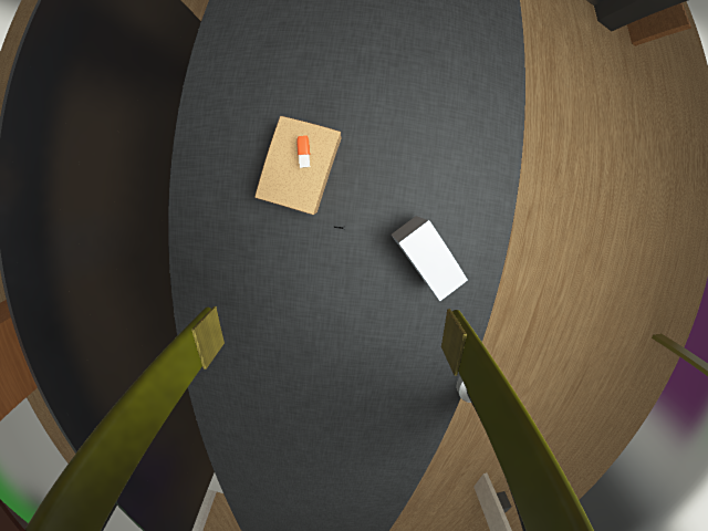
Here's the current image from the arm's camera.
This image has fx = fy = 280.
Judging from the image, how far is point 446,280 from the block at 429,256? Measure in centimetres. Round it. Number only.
4

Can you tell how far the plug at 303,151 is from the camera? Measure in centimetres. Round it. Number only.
31

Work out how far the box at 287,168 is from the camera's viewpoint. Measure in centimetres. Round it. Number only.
32

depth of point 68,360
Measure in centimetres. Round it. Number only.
31

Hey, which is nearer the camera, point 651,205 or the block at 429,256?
block at 429,256

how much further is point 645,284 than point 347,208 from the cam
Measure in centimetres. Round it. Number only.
93

